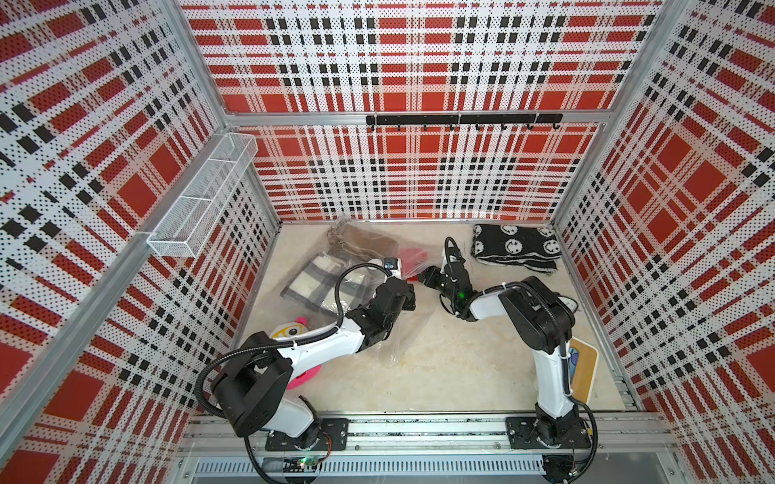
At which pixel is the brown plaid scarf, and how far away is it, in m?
(344, 238), 1.098 m
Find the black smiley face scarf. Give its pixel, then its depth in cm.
(538, 247), 107.7 cm
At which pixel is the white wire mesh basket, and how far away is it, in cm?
(180, 233), 69.2 cm
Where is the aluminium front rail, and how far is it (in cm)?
(613, 433), 76.2 cm
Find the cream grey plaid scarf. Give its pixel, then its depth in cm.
(317, 283), 96.9 cm
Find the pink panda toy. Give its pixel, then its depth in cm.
(300, 324), 88.5 cm
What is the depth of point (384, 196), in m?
1.210
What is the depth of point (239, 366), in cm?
45.2
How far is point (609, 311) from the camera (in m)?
0.966
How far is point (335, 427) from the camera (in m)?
0.754
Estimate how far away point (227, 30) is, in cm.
75.0
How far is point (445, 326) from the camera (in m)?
0.937
